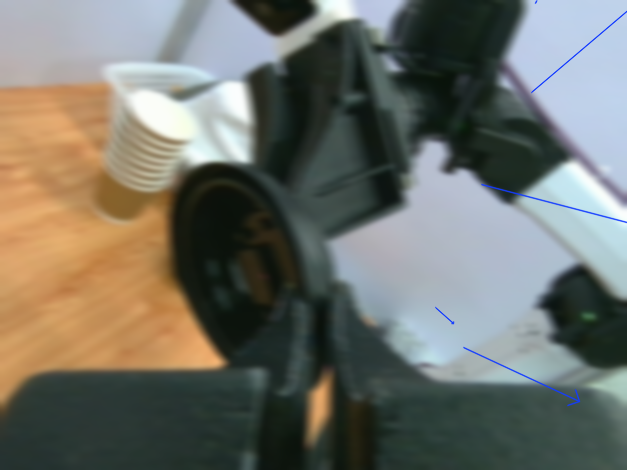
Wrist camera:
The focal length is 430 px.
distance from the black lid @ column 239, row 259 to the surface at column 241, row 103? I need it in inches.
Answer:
21.5
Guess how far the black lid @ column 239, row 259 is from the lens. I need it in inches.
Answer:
7.3
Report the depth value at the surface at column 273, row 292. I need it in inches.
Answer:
7.0
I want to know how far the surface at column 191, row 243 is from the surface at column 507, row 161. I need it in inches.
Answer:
8.8
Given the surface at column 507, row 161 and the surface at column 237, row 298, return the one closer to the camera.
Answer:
surface at column 237, row 298
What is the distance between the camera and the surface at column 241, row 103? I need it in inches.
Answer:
26.7
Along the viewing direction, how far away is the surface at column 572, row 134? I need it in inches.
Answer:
26.2
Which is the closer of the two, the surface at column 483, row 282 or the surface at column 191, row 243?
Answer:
surface at column 191, row 243
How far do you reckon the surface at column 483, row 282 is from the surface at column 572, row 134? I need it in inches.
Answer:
12.0
